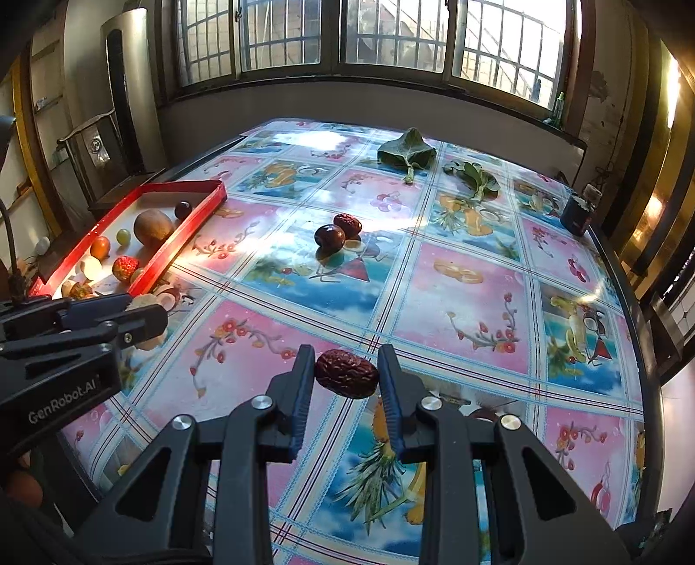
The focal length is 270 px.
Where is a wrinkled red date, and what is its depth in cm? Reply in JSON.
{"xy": [346, 373], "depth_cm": 10.9}
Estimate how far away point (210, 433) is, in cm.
6.3
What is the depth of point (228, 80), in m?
1.193
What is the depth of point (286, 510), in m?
0.109
